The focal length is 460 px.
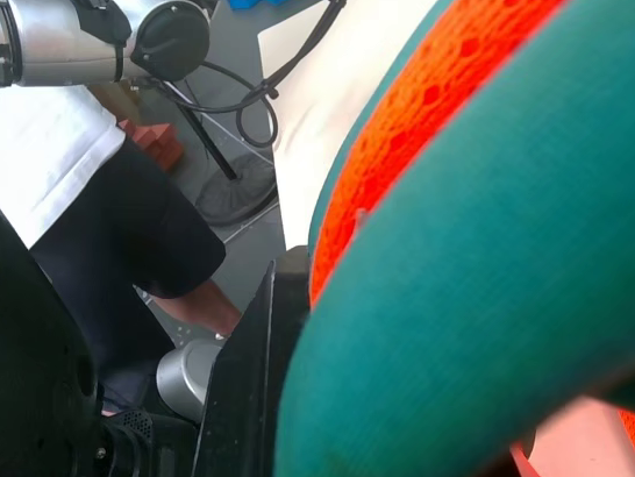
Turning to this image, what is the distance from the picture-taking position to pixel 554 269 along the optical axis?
48mm

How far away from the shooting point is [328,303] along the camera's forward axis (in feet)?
0.210

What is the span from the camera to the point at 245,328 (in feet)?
0.237

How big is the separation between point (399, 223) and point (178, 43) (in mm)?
383

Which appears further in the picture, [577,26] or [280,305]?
[280,305]

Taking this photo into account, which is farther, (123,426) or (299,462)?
(123,426)

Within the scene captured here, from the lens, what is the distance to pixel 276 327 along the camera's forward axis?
0.237ft

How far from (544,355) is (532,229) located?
0.014 m

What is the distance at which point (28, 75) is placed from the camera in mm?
319

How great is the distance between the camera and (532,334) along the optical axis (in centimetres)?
5.0

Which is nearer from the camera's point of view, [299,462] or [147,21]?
[299,462]

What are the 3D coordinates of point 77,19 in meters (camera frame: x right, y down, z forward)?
(-0.177, -0.162, 0.329)

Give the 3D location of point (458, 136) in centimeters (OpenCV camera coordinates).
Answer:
(1.7, -1.2, 5.5)

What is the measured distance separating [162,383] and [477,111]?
490mm

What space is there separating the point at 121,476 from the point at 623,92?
0.404 m

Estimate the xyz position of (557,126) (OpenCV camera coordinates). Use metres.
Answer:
(0.025, -0.012, 0.048)

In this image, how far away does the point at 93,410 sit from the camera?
0.324 metres

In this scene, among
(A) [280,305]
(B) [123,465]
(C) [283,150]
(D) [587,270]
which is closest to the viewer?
(D) [587,270]

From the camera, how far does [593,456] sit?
8.64 inches

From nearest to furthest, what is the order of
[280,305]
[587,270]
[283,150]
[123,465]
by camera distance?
[587,270]
[280,305]
[123,465]
[283,150]

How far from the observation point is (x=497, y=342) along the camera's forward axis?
0.050 metres

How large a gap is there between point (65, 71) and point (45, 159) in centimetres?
35.6

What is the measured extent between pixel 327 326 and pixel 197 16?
1.263 feet
